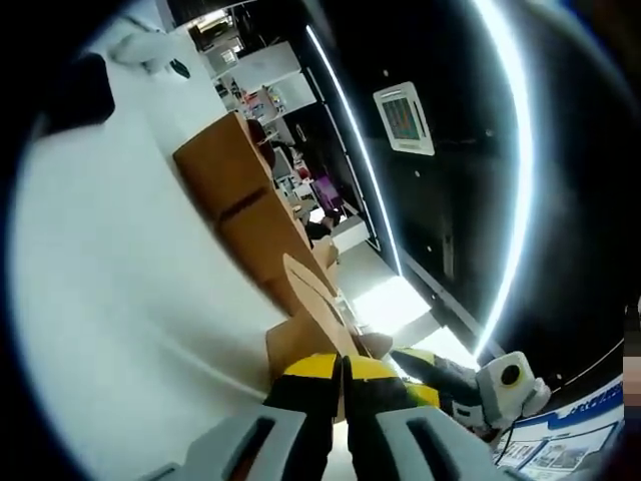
Question: Hey, which is nearer the camera, the spot at pixel x=380, y=191 or the spot at pixel x=361, y=369?
Answer: the spot at pixel x=361, y=369

Question: From the camera's point of view, is the spot at pixel x=225, y=346 more than 6 cm away? True or false?
Answer: true

Question: Camera-to-spot at pixel x=271, y=325 range?
Answer: approx. 23.4 cm

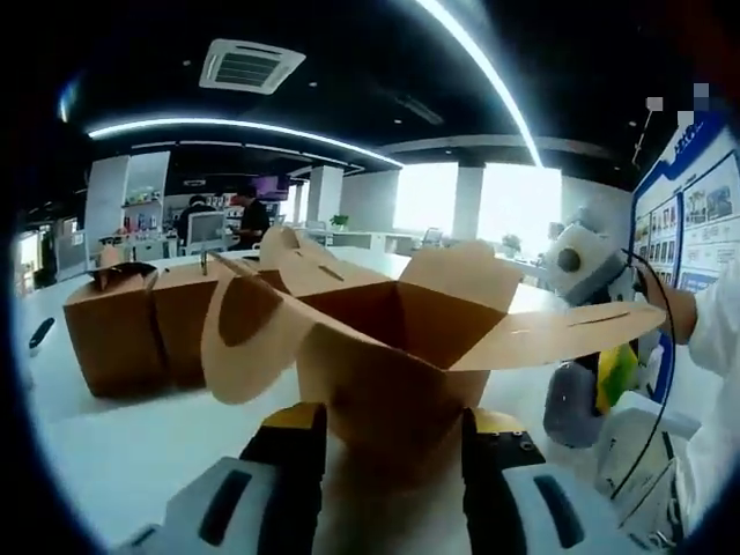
Question: Hey, which is nearer the camera, the spot at pixel x=426, y=451 or the spot at pixel x=426, y=113?
Answer: the spot at pixel x=426, y=451

Question: From the camera's point of view, is the spot at pixel x=407, y=119 more than 760 cm away? True or false?
Answer: false

Question: Camera-to-spot at pixel x=449, y=354 range?
Answer: approx. 17.9 cm

